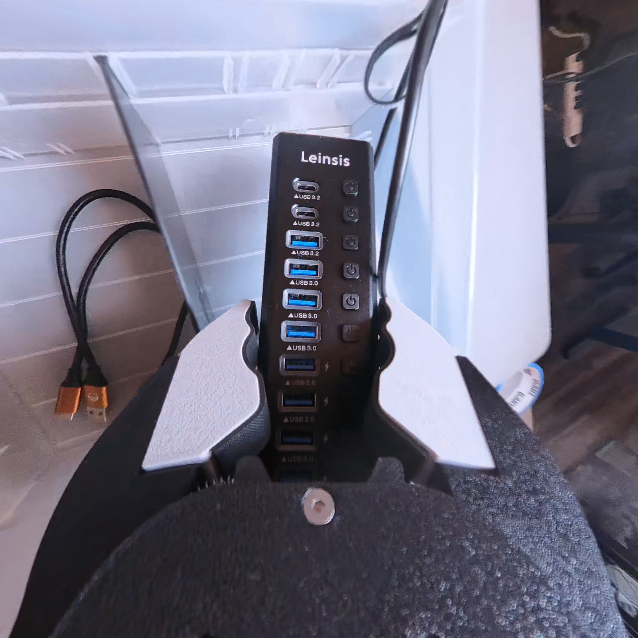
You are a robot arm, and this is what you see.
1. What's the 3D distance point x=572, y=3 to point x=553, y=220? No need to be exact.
79cm
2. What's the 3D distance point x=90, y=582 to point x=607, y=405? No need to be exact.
314cm
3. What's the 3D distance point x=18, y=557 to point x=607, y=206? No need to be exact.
225cm
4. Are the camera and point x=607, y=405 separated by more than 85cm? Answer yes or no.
yes
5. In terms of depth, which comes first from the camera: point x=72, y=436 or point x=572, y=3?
point x=72, y=436
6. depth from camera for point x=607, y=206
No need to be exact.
140cm
